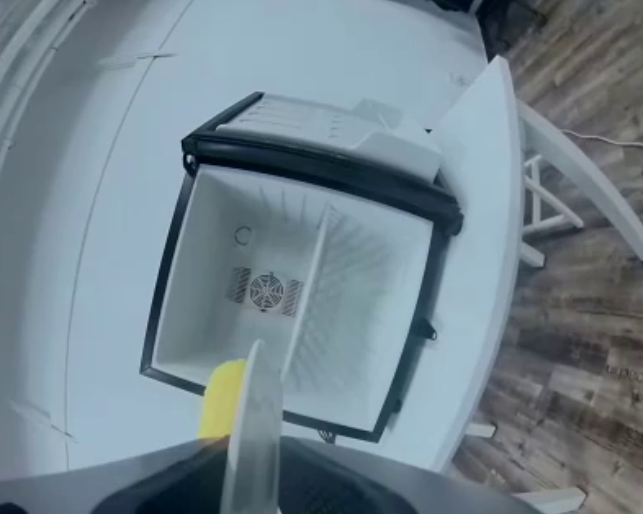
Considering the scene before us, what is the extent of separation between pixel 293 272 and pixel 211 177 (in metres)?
0.287

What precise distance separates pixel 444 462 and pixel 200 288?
1.774 ft

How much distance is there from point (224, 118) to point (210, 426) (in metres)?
0.519

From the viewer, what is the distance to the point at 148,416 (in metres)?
0.847

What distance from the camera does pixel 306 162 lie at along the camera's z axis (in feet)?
1.274

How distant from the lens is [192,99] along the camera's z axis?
113.9cm

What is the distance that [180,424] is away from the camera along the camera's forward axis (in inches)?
34.03

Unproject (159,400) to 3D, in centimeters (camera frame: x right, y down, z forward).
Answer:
(-76.1, 66.6, 87.5)

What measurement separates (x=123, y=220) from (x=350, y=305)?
45.29 inches

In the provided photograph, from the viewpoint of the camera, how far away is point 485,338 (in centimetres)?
29.5

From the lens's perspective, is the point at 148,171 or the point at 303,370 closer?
the point at 303,370

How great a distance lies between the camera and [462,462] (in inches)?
33.00

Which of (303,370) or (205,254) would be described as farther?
(303,370)

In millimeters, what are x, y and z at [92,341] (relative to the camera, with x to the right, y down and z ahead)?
(-1163, 380, 871)

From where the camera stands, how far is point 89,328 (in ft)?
2.887

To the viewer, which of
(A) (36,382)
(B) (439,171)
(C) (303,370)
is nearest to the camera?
(B) (439,171)

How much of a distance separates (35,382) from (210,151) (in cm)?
182.0

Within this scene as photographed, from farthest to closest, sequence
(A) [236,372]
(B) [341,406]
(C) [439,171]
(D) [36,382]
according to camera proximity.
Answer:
(D) [36,382], (C) [439,171], (B) [341,406], (A) [236,372]

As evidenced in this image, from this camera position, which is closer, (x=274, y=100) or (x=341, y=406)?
(x=341, y=406)

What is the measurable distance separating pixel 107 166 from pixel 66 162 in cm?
35.1

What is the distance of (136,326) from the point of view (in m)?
0.920

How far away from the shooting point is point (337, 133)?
51.7cm

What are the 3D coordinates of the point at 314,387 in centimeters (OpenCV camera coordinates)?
(-0.5, 27.7, 48.6)
